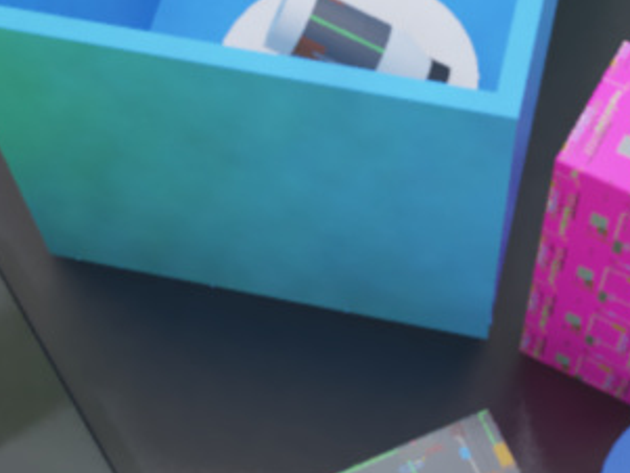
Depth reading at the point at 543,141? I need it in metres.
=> Maybe 0.825 m.
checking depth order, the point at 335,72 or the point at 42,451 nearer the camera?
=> The point at 335,72 is in front.
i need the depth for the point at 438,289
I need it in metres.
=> About 0.725 m.
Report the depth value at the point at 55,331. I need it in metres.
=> Maybe 0.780 m.
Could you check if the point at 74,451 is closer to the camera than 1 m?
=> Yes
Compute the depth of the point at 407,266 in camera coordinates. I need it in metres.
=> Roughly 0.711 m from the viewpoint.
